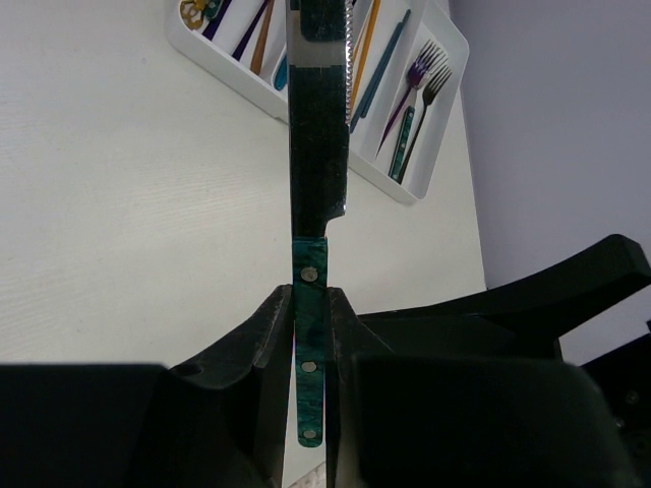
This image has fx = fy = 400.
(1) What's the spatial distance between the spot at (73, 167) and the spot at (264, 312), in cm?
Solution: 29.6 cm.
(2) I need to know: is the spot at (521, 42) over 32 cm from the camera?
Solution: Yes.
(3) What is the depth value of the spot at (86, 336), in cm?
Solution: 33.6 cm.
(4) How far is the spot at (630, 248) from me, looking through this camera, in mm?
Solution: 140 mm.
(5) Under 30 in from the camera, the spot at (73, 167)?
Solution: Yes.
